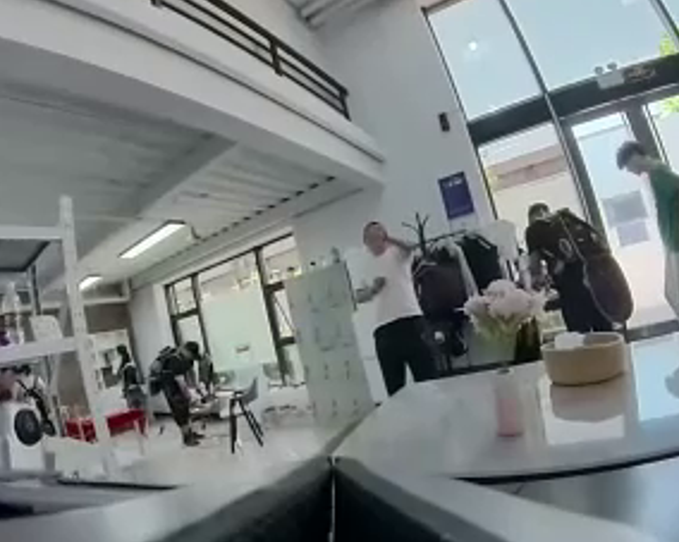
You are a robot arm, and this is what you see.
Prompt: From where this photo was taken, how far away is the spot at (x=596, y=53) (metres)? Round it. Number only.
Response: 3.19

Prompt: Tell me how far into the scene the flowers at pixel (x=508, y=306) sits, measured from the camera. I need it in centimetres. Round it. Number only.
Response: 63

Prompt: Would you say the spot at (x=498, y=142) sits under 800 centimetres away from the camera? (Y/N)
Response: Y.

